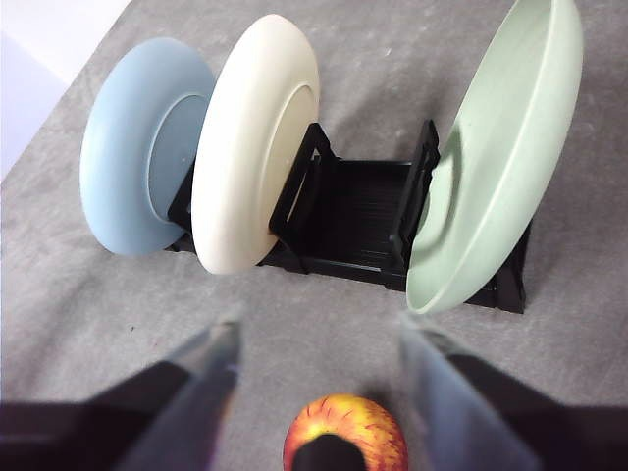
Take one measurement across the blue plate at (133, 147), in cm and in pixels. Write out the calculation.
Real size ≈ 17.7 cm
Edge pixels: (120, 253), (164, 38)
Apparent size = √((164 − 120)² + (253 − 38)²) = 219 px
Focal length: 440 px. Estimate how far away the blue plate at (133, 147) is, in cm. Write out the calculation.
Distance = focal length × real size / apparent size = 440 × 17.7 / 219 = 35.6 cm
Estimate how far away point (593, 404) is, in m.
0.262
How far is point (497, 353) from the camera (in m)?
0.298
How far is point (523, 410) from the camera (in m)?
0.075
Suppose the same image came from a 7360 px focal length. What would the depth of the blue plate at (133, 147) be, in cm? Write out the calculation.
Distance = focal length × real size / apparent size = 7360 × 17.7 / 219 = 594.8 cm
